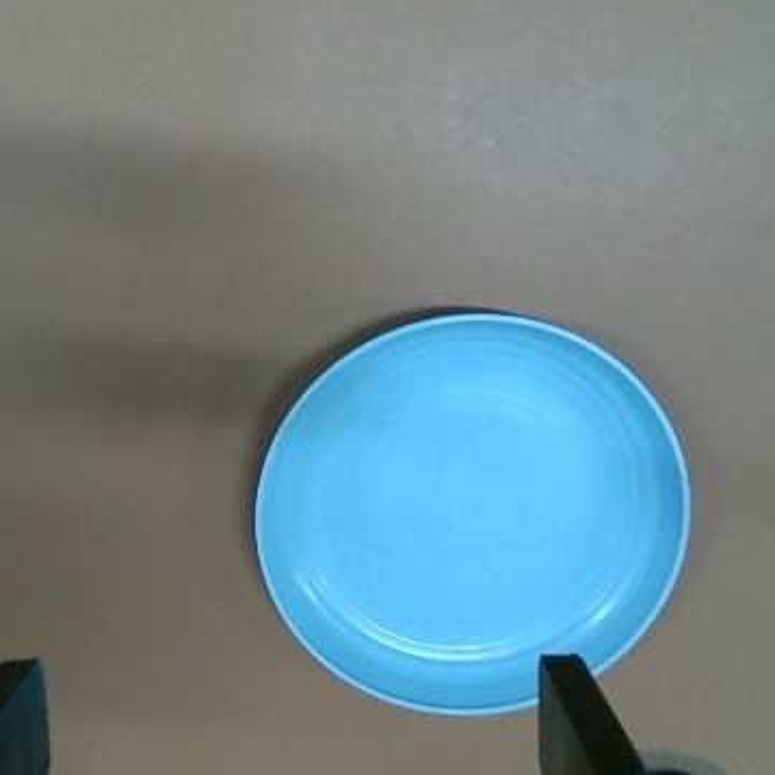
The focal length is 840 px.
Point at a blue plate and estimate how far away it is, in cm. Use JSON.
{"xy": [477, 488], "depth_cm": 39.5}
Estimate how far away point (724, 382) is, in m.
0.384
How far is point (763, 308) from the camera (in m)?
0.376
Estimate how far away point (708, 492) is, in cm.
39.7
